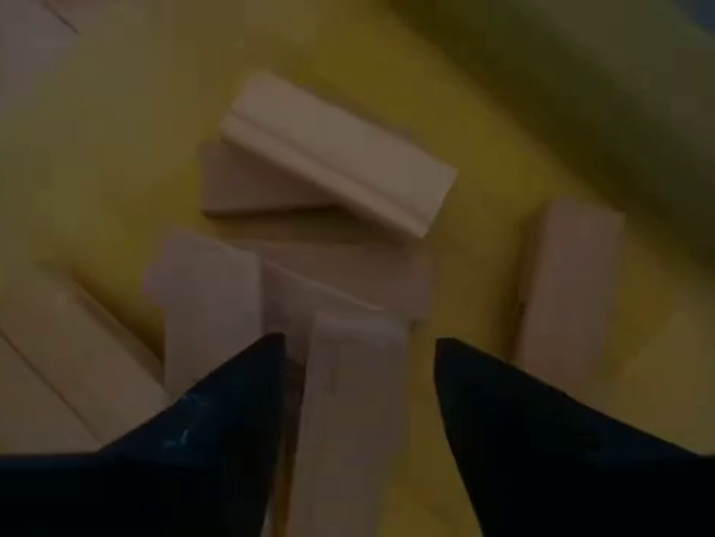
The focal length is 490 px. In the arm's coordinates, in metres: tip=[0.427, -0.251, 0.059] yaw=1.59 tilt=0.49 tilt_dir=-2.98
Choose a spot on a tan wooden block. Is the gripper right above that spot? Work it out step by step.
Tan wooden block: at (349, 403)
Going straight down, the gripper lands at: (364, 348)
Gap right in the image: about -0.004 m
Gap up in the image: about -0.016 m
Image right, in the arm's axes = (cos(yaw), sin(yaw)) = (cos(1.59), sin(1.59)) = (-0.019, 1.000)
Image up, in the arm's axes = (-sin(yaw), cos(yaw)) = (-1.000, -0.019)
Move = gap right * image right + gap up * image up = -0.004 * (-0.019, 1.000) + (-0.016) * (-1.000, -0.019) = (0.016, -0.004) m
Target = tip + move = (0.427, -0.251) + (0.016, -0.004) = (0.443, -0.255) m
Distance to move = sqrt(0.016^2 + (-0.004)^2) = 0.016 m
Lined up (within 0.02 m)? 0.016 < 0.02, so yes
